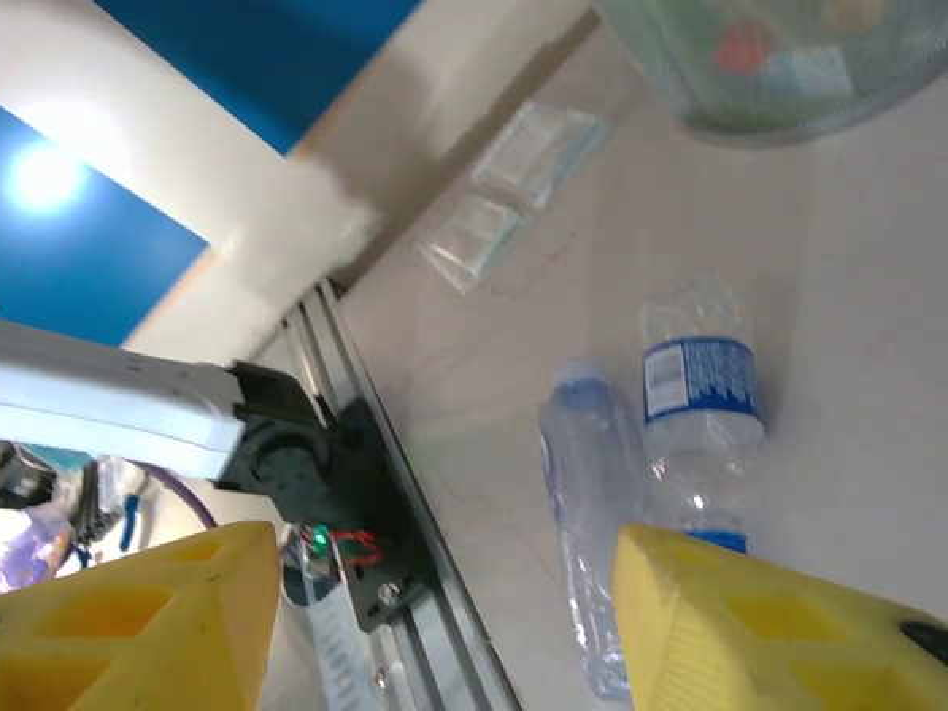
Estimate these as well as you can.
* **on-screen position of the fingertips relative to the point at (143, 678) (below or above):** Above.
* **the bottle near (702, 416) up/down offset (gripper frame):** Down by 0.099 m.
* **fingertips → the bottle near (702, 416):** 0.241 m.
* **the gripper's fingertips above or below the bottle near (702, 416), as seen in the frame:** Below.
